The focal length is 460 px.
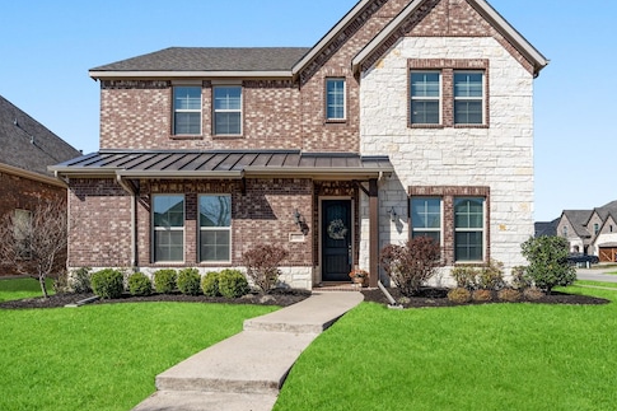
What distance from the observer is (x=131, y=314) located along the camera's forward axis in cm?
1017

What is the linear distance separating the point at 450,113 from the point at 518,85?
2.17m

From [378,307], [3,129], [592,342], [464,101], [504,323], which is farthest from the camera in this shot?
[3,129]

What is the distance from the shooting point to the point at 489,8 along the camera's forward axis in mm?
13206

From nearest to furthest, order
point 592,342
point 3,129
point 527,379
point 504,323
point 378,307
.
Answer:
point 527,379 < point 592,342 < point 504,323 < point 378,307 < point 3,129

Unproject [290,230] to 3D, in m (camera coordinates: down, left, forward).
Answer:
(0.73, 0.49, 13.43)

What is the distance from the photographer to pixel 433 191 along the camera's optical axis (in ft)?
43.5

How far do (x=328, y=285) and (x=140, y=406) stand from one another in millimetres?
8928

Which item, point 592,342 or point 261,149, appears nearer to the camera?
point 592,342

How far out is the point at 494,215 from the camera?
13.1 m

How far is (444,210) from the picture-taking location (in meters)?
13.3

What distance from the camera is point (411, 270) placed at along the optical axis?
11535mm

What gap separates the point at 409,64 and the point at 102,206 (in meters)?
9.80

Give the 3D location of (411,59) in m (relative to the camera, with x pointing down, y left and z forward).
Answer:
(-4.28, -3.03, 13.52)

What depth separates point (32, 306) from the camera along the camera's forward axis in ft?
38.3

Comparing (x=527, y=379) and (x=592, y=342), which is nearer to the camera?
(x=527, y=379)

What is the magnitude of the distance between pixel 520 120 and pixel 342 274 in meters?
7.04

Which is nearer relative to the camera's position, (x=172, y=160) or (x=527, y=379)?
(x=527, y=379)

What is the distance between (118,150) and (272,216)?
19.6 ft

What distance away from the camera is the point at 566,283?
11569 mm

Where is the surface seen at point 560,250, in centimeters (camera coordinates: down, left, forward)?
(116, -661, 1170)

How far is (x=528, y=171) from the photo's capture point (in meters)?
13.1

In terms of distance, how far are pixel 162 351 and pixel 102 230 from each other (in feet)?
25.0
